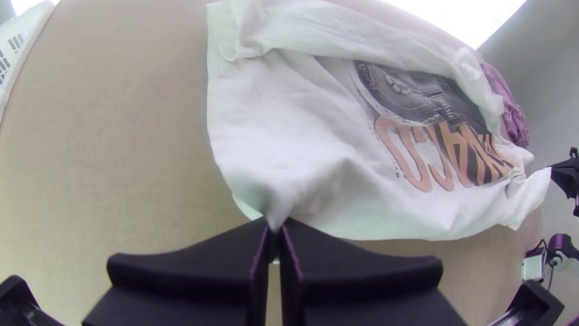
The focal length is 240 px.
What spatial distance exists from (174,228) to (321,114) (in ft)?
0.54

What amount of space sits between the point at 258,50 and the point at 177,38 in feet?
0.34

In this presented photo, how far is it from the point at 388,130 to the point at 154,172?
0.23 m

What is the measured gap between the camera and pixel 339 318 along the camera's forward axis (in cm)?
3.7

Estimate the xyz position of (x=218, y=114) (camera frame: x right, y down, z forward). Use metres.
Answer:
(-0.058, -0.039, 0.186)

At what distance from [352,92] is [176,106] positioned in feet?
0.61

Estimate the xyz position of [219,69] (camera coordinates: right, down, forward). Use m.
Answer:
(-0.066, -0.090, 0.208)

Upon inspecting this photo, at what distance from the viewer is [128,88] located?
188 mm

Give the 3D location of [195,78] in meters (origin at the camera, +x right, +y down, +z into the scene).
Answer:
(-0.092, -0.084, 0.213)

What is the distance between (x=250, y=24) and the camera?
8.05 inches

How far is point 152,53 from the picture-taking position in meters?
0.21

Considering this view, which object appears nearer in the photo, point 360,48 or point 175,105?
point 175,105

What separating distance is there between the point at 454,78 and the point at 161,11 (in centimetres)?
48.3

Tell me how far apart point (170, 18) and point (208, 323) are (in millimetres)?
319

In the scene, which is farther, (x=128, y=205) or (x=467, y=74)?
(x=467, y=74)

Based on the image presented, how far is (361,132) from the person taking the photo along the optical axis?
22.9 cm

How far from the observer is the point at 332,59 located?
0.824ft

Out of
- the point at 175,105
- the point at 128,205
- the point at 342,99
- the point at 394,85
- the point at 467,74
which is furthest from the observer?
the point at 467,74

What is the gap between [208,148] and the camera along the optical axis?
0.635 ft

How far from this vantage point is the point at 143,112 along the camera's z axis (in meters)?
0.18

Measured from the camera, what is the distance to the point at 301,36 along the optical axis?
22.3 cm

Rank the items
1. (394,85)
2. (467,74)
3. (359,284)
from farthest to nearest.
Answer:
(467,74), (394,85), (359,284)

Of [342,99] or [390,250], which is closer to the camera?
[390,250]
